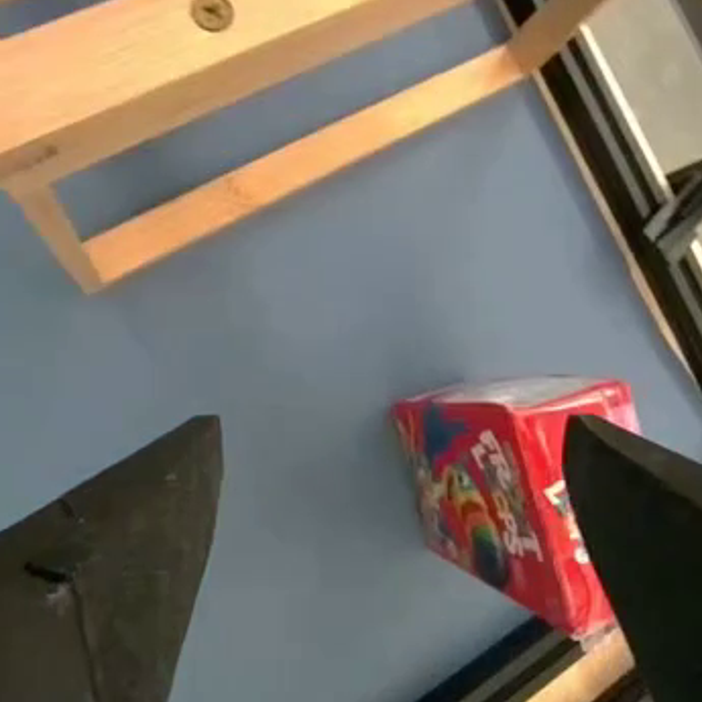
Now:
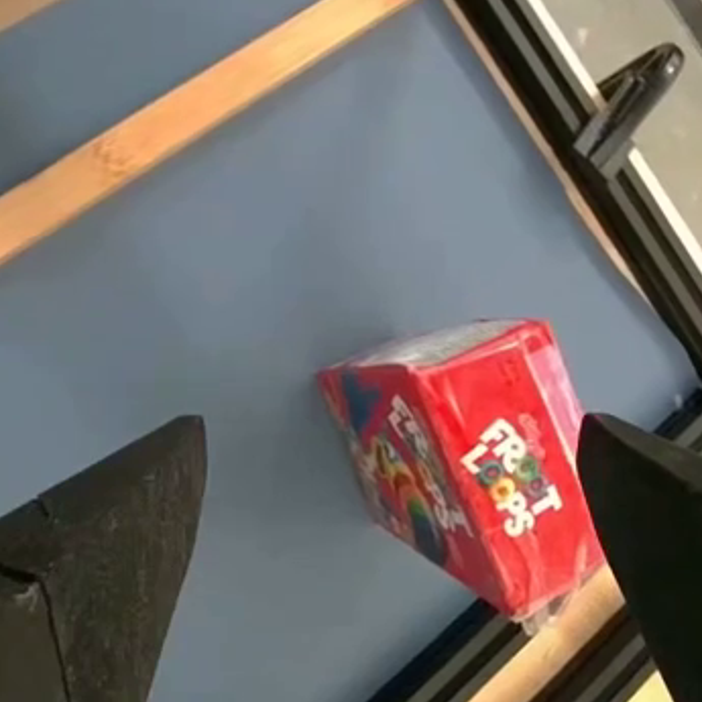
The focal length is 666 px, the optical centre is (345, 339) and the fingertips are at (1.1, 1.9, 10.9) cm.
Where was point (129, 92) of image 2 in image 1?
[262, 136]
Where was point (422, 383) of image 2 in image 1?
[517, 421]
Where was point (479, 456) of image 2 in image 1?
[559, 490]
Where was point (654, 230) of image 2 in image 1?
out of view
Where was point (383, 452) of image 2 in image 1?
[455, 481]
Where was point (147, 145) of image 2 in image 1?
[273, 184]
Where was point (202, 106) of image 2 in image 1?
[325, 156]
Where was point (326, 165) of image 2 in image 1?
[422, 222]
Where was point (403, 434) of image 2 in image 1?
[485, 465]
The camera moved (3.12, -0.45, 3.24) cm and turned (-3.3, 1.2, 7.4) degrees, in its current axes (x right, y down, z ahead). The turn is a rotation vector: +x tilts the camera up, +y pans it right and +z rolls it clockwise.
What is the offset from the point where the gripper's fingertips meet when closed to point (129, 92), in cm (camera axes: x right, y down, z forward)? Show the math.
In image 1: (262, 136)
Lens distortion: small
Corrected for the turn = (262, 136) rotated by (3.3, -1.2, -7.4) degrees = (218, 106)
Parallax in x = 218 - 129 = 89 px
Pixels from centre = 218 - 345 = -127 px
Depth = (focal length * move right - pixels from centre * move ahead) / parallax = (666 * 3.12 - (-127) * 3.24) / 89 = (2077.92 - (-411.48)) / 89 = 2489.4 / 89 = 28.0 cm
Right of the camera ~ -9.2 cm
Down from the camera ~ -10.5 cm
Offset = (right, down, depth) - fingertips = (-9.2, -10.5, 28.0) - (1.1, 1.9, 10.9) = (-10.3, -12.4, 17.1) cm
Between the fingers? no
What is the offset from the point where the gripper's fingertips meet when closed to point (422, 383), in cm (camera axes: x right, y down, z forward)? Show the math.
In image 1: (517, 421)
Lens distortion: small
Corrected for the turn = (517, 421) rotated by (3.3, -1.2, -7.4) degrees = (508, 360)
Parallax in x = 508 - 422 = 86 px
Pixels from centre = 508 - 345 = 163 px
Depth = (focal length * move right - pixels from centre * move ahead) / parallax = (666 * 3.12 - 163 * 3.24) / 86 = (2077.92 - 528.12) / 86 = 1549.8 / 86 = 18.0 cm
Right of the camera = (x - centre x) * depth / focal length = (422 - 345) * 18.0 / 666 = 2.1 cm
Down from the camera = (y - centre y) * depth / focal length = (383 - 339) * 18.0 / 666 = 1.2 cm
Offset = (right, down, depth) - fingertips = (2.1, 1.2, 18.0) - (1.1, 1.9, 10.9) = (1.0, -0.7, 7.1) cm
Between the fingers? no
